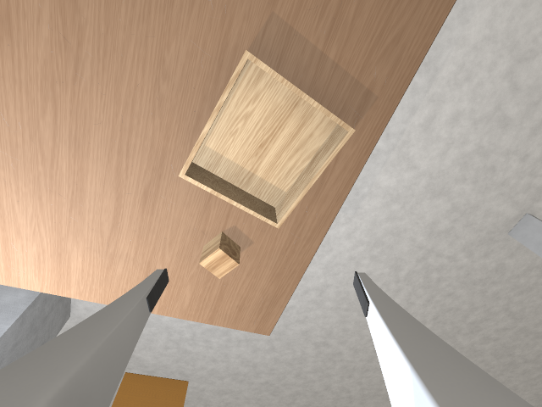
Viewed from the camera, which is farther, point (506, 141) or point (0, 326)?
point (506, 141)

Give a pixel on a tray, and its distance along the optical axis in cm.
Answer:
(264, 143), 37.4 cm

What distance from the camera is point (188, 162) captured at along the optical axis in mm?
332

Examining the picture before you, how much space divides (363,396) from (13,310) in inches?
97.13

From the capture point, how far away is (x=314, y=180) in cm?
35.3

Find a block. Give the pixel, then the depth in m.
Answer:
(220, 255), 0.411 m

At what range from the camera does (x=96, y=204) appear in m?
0.407

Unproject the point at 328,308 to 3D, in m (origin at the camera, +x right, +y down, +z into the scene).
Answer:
(0.365, 0.668, 1.732)

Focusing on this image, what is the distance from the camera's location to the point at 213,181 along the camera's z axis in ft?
1.215

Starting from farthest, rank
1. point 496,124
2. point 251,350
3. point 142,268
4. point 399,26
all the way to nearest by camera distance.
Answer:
point 251,350
point 496,124
point 142,268
point 399,26

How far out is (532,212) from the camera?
1.461 metres

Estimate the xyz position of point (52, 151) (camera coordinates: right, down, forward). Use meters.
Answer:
(-0.294, -0.070, 0.366)

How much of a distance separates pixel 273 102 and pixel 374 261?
4.701 ft

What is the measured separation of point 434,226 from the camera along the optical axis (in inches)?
57.89

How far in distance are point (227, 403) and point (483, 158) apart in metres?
2.463

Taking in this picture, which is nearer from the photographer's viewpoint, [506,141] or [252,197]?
[252,197]

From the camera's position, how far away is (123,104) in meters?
0.343

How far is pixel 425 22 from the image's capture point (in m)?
0.318

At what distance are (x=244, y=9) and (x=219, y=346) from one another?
198.2 centimetres
